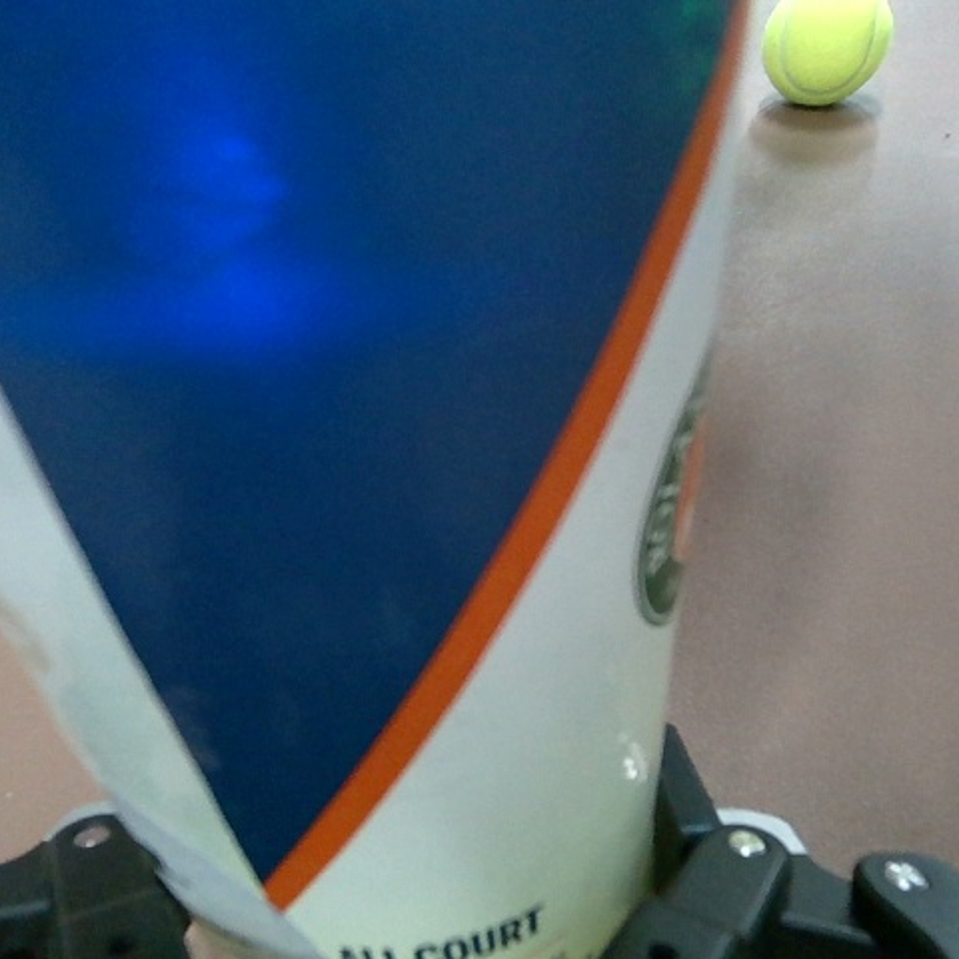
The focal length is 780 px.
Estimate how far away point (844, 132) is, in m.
0.427
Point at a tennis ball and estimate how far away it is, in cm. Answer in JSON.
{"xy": [828, 46], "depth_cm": 41.8}
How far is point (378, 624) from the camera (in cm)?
6.5
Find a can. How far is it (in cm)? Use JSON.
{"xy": [366, 400], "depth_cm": 5.7}
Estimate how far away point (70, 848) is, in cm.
10.7
